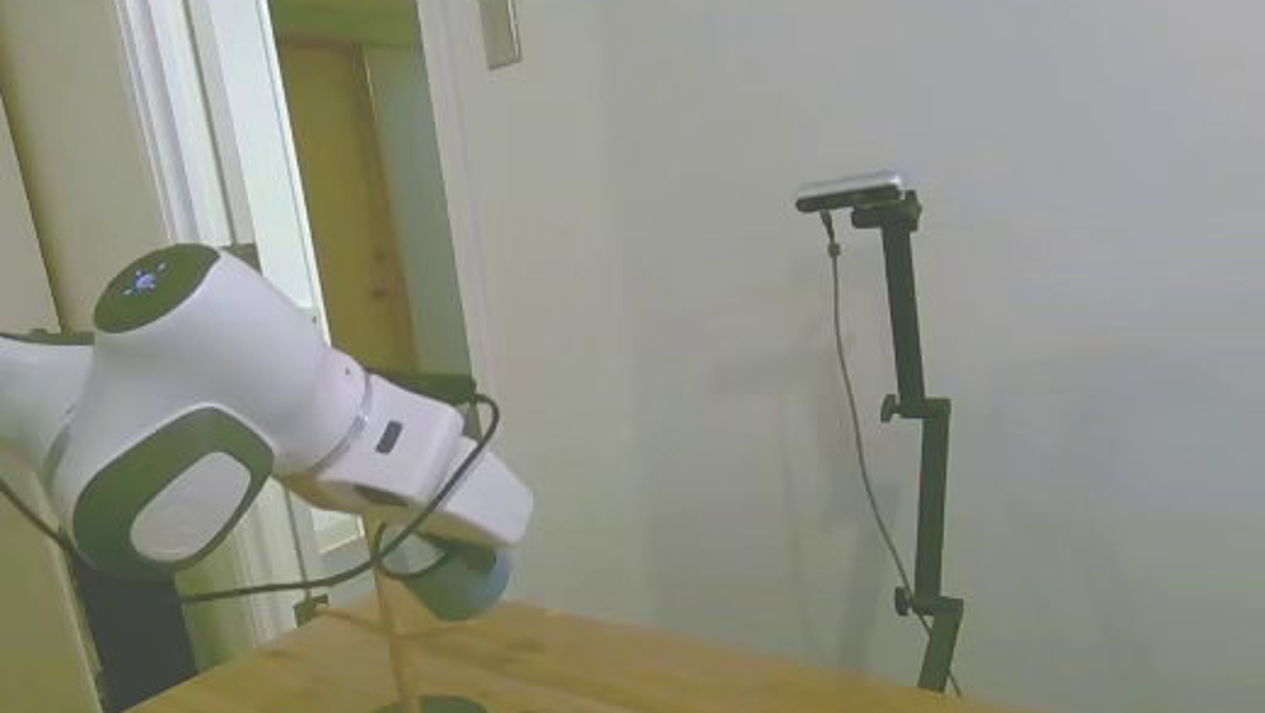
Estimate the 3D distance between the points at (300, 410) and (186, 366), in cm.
7.0
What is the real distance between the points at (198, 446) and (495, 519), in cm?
18.2
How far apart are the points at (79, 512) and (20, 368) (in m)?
0.120
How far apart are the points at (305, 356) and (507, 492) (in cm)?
14.9
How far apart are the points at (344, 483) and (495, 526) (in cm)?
9.5
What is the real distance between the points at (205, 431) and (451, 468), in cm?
14.5
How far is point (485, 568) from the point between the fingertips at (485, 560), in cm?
1.4
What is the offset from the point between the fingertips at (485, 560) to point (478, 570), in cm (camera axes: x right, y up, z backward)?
-0.5, -0.6, 1.2
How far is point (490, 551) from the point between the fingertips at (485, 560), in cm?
1.6
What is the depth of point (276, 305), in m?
0.512
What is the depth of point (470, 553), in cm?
70.5
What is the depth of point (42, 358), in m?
0.554
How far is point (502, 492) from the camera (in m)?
0.590
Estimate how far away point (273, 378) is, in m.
0.512
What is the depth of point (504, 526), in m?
0.595
